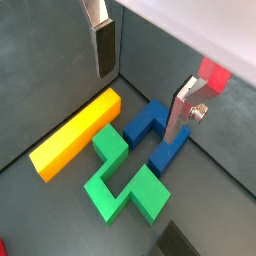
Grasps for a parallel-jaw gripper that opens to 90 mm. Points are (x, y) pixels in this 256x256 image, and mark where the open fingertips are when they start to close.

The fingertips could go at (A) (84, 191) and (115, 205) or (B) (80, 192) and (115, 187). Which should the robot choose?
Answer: B

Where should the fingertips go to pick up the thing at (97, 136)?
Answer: [[91, 215], [112, 189]]

